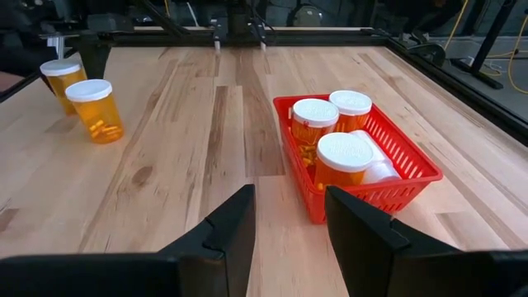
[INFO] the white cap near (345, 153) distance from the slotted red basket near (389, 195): 2.0 in
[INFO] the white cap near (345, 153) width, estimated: 1.7 in
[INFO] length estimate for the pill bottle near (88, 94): 2.9 in
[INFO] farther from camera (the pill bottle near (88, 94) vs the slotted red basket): The pill bottle
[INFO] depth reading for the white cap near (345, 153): 8.5 in
